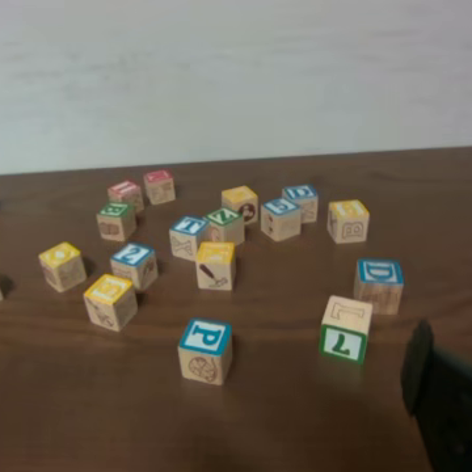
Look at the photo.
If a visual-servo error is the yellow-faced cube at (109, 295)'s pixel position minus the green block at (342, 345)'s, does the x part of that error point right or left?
left
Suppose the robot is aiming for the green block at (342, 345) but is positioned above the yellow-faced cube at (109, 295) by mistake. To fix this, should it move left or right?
right
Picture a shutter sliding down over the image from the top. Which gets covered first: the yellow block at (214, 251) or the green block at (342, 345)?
the yellow block
